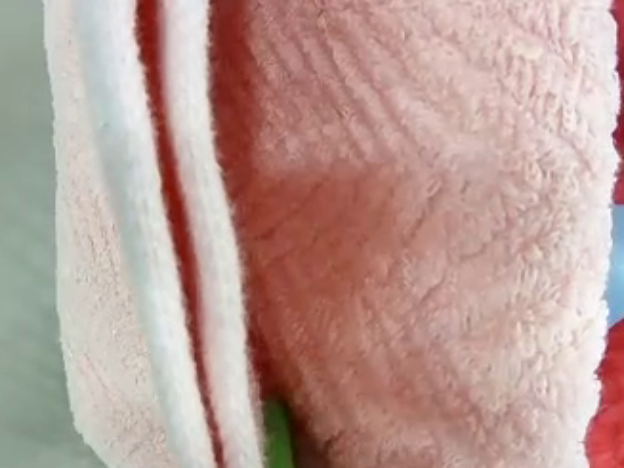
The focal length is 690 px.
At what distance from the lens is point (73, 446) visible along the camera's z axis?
55.4 centimetres

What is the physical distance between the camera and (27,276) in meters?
0.51

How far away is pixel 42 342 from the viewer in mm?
523

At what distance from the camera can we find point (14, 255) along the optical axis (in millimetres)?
498

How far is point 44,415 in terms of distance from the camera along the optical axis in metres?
0.54

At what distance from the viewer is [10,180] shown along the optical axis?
0.48 metres

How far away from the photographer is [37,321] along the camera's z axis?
51.8cm
